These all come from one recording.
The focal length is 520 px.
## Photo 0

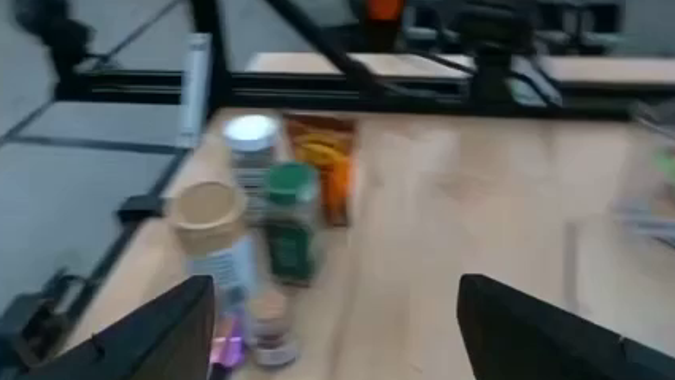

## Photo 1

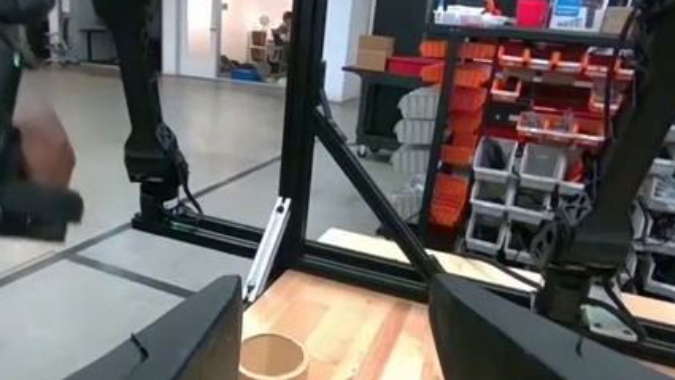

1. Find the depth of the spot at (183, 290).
232.3 centimeters.
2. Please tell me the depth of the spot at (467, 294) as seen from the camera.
9.3 centimeters.
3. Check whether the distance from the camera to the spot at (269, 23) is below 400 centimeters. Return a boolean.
False
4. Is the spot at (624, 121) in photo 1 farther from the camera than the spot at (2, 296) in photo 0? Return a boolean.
False
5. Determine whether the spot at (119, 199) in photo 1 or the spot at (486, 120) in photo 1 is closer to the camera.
The spot at (486, 120) in photo 1.
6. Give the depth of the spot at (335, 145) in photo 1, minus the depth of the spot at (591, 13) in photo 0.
-135.3 centimeters.
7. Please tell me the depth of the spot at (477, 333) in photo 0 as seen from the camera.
9.9 centimeters.
